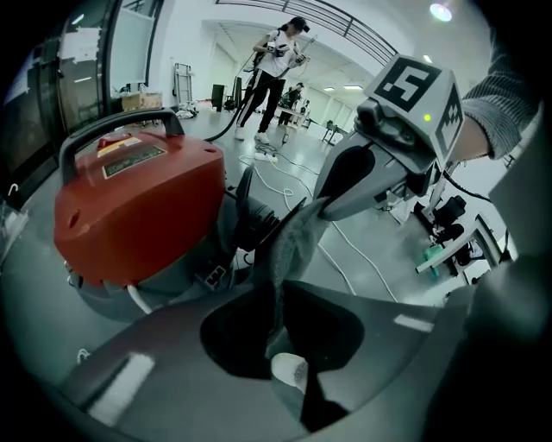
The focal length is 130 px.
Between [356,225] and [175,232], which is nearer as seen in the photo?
[175,232]

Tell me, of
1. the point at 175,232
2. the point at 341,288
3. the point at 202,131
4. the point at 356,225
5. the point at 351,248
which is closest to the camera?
the point at 175,232

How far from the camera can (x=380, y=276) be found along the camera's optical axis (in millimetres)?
659

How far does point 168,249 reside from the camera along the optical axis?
0.273 ft

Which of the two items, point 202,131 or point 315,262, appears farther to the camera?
point 202,131

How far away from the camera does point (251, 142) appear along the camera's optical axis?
146.5cm

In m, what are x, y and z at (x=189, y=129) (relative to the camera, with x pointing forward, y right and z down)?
(1.319, -1.127, -1.172)

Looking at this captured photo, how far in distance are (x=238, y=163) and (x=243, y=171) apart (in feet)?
0.417

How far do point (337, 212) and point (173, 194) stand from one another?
14.9 centimetres

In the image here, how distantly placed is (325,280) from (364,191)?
22.50 inches

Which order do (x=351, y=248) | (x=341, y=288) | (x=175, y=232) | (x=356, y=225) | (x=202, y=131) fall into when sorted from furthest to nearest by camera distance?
1. (x=202, y=131)
2. (x=356, y=225)
3. (x=351, y=248)
4. (x=341, y=288)
5. (x=175, y=232)

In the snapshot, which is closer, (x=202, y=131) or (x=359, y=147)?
(x=359, y=147)

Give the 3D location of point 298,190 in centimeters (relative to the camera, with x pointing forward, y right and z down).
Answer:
(98.7, 18.0, -22.6)

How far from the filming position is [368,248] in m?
0.810

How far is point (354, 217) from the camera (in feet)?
3.307

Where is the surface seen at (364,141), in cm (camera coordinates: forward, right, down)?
(11.9, 10.1, -9.0)

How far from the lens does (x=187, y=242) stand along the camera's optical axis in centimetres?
9.8

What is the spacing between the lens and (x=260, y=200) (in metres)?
0.770

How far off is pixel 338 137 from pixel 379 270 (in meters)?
4.486

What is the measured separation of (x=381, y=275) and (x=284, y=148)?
177.5 cm

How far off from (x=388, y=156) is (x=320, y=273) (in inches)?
23.23

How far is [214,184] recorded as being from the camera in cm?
10.6

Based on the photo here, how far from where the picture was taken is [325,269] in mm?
603
